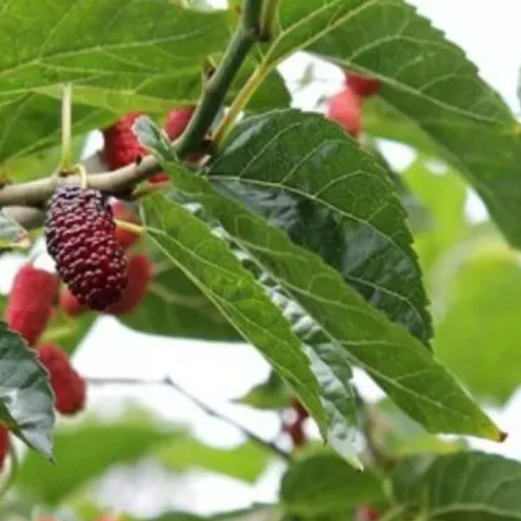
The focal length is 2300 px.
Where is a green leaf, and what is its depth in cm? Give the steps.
Location: (346, 319)
Opposite edges: (171, 167), (498, 439)
Span in the image = sqrt((498 - 171)^2 + (439 - 167)^2) = 425 px
Physical span: about 8.1 cm
Distance = focal length * physical span / span in the image = 2300 * 8.1 / 425 = 43.8 cm
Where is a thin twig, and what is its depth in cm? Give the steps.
Location: (199, 405)
Opposite edges: (88, 379), (290, 455)
Span in the image = sqrt((290 - 88)^2 + (455 - 379)^2) = 216 px
Physical span: about 5.8 cm
Distance = focal length * physical span / span in the image = 2300 * 5.8 / 216 = 61.8 cm
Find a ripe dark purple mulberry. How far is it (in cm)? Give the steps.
Location: (86, 246)
Opposite edges: (65, 186), (106, 307)
Span in the image = sqrt((106 - 65)^2 + (307 - 186)^2) = 128 px
Physical span: about 2.3 cm
Distance = focal length * physical span / span in the image = 2300 * 2.3 / 128 = 41.3 cm
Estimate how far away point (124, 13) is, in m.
0.398
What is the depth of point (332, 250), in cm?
44.9
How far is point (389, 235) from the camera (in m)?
0.445
